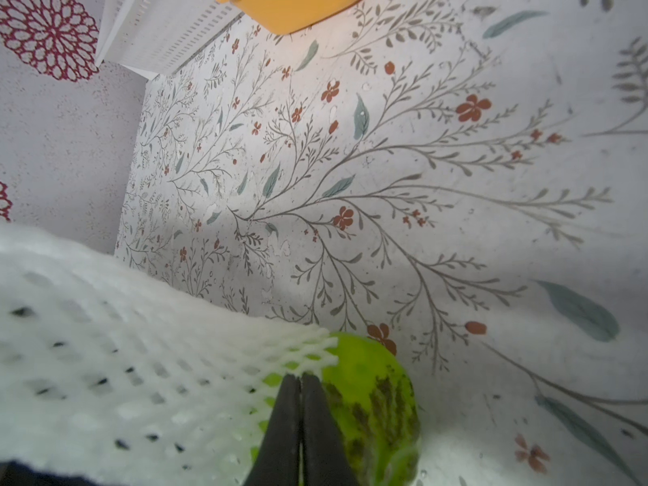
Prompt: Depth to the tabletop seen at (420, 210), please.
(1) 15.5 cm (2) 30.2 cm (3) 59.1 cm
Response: 1

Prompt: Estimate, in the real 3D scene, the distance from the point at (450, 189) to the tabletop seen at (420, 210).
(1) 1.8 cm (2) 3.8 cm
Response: 1

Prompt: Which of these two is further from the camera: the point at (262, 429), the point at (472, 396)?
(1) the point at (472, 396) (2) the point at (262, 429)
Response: 1

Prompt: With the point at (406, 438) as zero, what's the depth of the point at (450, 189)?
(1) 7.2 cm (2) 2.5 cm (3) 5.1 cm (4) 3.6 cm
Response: 2

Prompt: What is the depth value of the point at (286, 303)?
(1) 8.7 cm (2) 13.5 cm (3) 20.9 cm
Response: 3

